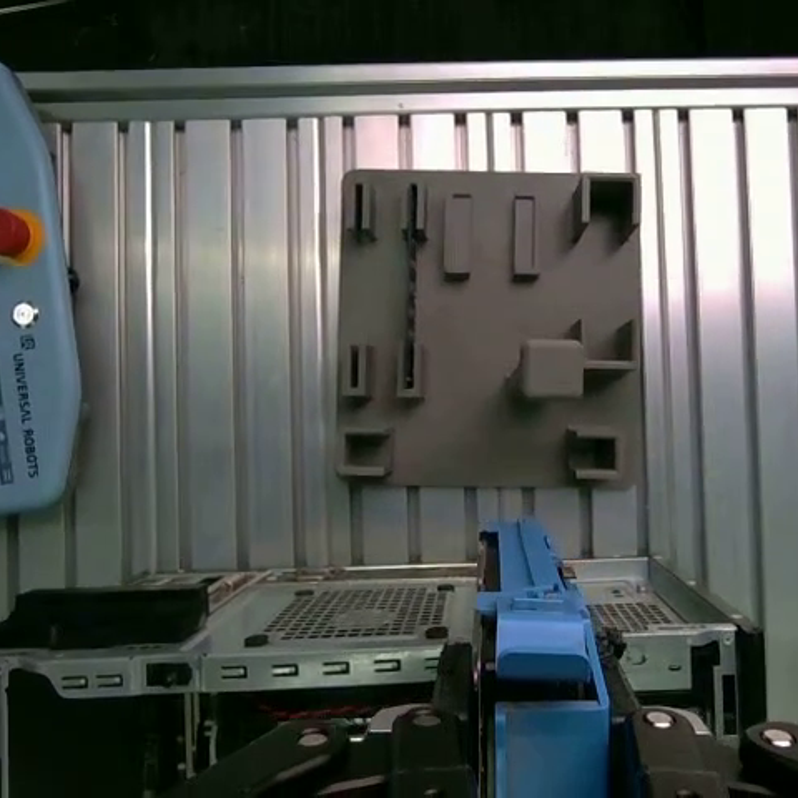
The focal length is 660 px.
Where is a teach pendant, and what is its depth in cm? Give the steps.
Position in the image: (7, 300)
Edges: (19, 87), (19, 512)
Size in the image = 512 - 87 = 425 px
Physical size ≈ 27.4 cm
Depth = focal length × physical size / size in the image = 660 × 27.4 / 425 = 42.6 cm
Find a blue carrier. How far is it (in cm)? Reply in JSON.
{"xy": [534, 664], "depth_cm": 12.5}
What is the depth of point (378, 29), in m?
1.274
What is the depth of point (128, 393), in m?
0.451
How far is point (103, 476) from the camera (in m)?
0.449
